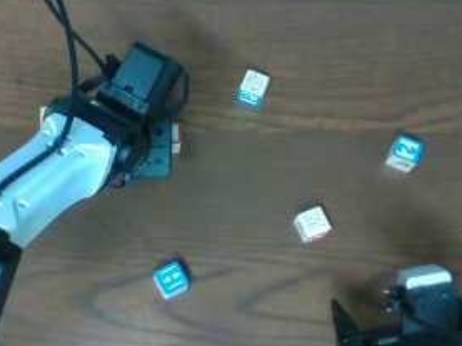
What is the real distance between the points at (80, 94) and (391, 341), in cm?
37.0
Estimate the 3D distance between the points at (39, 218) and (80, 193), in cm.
7.4
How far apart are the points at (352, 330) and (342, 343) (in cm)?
1.7
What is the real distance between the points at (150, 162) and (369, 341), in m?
0.291
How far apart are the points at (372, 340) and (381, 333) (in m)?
0.012
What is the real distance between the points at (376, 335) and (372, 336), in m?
0.004
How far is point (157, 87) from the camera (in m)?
0.730
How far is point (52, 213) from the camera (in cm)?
58.4
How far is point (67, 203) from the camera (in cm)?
61.1
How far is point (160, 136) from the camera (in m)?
0.832
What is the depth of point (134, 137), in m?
0.670
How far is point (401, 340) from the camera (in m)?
0.719
